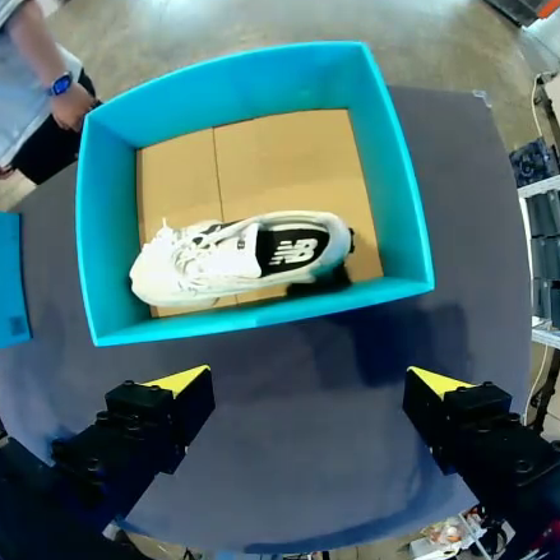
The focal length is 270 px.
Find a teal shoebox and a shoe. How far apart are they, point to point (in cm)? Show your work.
Teal shoebox: pixel (301, 75), depth ≈ 27.6 cm
Shoe: pixel (199, 263), depth ≈ 27.1 cm
Difference in the image plane ≈ 26.6 cm
Depth difference = 27.6 - 27.1 = 0.5 cm
Total distance = √(difference in the image plane² + depth difference²) = √(26.6² + 0.5²) = 26.6 cm
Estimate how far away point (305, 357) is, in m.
0.374
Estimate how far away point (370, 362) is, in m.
0.379
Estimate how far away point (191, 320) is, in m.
0.277
